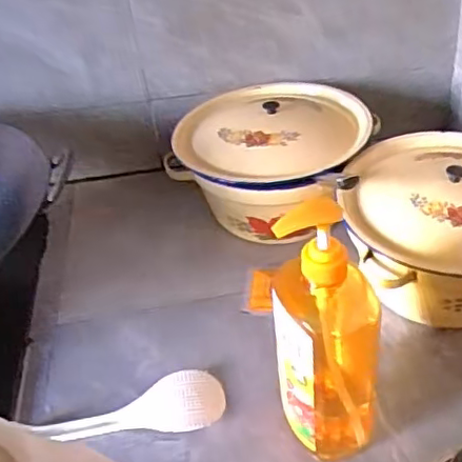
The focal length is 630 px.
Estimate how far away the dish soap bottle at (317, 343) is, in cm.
52.5
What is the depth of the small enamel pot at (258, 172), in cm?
80.4
